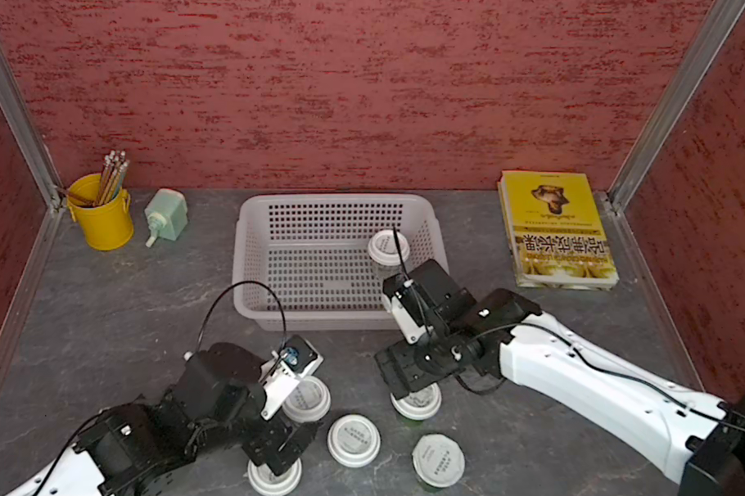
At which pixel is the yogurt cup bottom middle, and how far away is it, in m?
(354, 440), 0.837 m
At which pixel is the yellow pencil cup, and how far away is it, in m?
(107, 226), 1.101 m
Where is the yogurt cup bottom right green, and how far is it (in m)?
(438, 459), 0.822 m
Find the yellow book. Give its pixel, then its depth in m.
(554, 224), 1.145 m
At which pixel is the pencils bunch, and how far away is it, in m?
(114, 168), 1.036 m
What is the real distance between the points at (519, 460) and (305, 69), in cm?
72.4
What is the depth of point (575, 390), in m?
0.526
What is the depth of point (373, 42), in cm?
99.5
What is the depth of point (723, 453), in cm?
43.4
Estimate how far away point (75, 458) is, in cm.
50.6
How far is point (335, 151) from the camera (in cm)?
119.1
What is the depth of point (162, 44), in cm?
100.1
